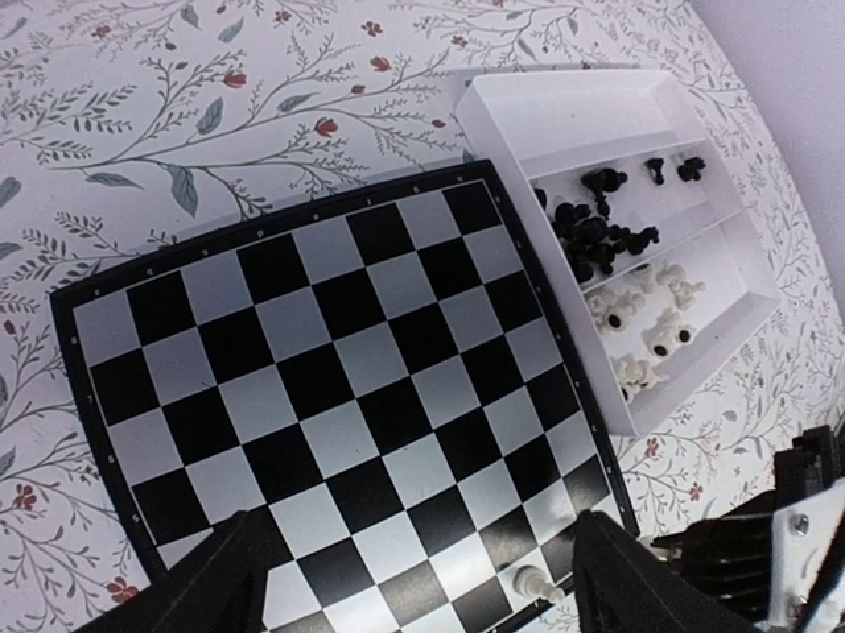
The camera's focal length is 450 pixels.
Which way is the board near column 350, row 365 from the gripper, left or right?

Left.

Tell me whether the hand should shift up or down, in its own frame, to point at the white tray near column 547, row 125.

Up.

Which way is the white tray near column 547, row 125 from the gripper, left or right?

Right.

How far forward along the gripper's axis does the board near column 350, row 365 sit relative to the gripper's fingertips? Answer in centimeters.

13.2 centimeters.

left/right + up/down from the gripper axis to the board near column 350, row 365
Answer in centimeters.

3.6 centimeters to the left and 3.7 centimeters down.

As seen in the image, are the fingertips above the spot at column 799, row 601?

Yes.

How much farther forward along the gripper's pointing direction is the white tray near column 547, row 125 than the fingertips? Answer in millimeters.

301 millimeters.

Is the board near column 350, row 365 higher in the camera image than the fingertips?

Yes.

